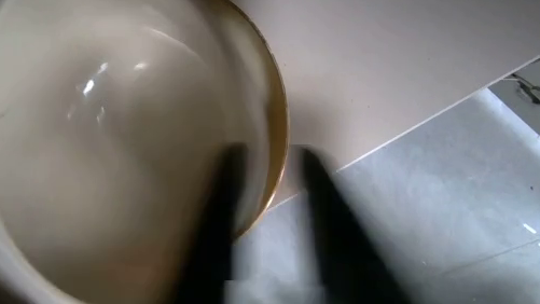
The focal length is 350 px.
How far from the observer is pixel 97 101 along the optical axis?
166mm

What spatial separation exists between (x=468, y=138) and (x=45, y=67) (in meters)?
0.545

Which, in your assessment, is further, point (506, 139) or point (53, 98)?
point (506, 139)

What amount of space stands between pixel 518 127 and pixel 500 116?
0.087 ft

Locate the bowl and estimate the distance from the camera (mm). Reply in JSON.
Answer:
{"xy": [106, 132], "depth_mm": 167}

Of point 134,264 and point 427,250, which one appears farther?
point 427,250

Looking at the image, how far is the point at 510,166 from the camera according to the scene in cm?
51.9

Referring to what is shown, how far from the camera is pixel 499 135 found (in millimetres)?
520

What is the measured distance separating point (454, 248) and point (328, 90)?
1.549ft

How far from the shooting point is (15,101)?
148 mm

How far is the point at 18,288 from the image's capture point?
29.3 cm

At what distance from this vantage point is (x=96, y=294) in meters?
0.143

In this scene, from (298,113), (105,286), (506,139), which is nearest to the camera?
(105,286)

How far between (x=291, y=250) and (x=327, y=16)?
528mm

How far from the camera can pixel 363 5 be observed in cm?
19.1

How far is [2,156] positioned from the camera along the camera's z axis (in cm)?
14.6

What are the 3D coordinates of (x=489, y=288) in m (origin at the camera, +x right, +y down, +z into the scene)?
(0.329, 0.205, 0.547)

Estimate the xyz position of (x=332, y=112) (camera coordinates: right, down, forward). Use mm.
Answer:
(35, -22, 203)
